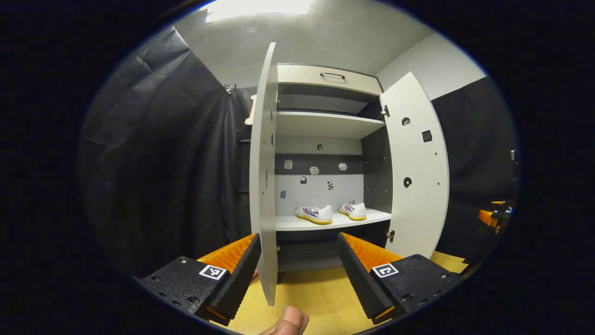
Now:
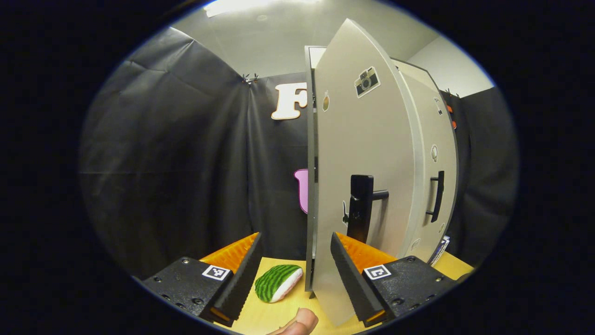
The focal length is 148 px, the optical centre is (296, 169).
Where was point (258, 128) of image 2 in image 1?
[233, 132]
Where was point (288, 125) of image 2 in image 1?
hidden
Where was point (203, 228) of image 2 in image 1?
[180, 215]
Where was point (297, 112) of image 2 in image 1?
hidden
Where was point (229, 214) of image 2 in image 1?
[204, 207]
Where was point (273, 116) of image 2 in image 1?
[246, 122]
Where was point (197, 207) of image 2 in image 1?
[177, 195]
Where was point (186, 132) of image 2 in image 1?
[174, 129]
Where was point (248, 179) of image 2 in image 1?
[222, 178]
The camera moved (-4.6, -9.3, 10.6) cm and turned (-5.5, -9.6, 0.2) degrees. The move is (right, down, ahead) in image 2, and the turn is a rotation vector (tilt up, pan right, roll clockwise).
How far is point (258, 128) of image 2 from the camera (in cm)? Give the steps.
In image 1: (233, 132)
Lens distortion: too large to triangulate
Depth by eye ≈ 88.3 cm
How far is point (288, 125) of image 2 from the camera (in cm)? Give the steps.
In image 1: hidden, so can't triangulate
Depth by eye ≈ 83.8 cm
